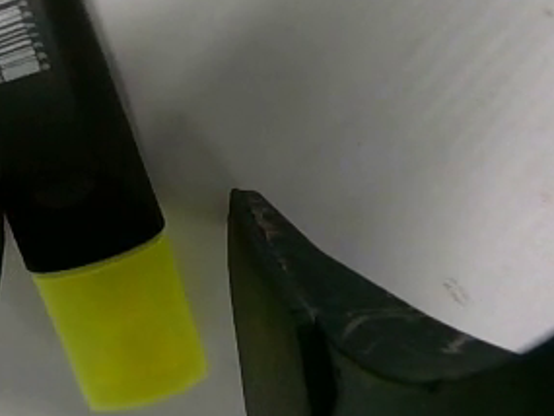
Looking at this photo, what's the depth of the spot at <337, 397> (cm)? Digits only.

7.0

Work out how far the marker located at <28, 57> is from the spot at <201, 43>. In cm, please. Digits only.

3.3

Determine whether the spot at <0, 286> is positioned farther from the camera than the marker located at <28, 57>. Write 1 for yes and 0 for no.

1

Which is the closer of the two, the spot at <201, 43> or the spot at <523, 296>?

spot at <201, 43>

What depth does the camera see the spot at <191, 32> at (cm)? Digits only.

13.8

Tell me the distance from the camera to the spot at <245, 312>. In cm, please. Digits only.

12.6

distance camera the spot at <473, 368>
In cm, please. Digits only.

7.3

What's the as-the-crow-flies distance from the spot at <473, 368> to the spot at <523, 296> (cm)? Digits only.

10.2

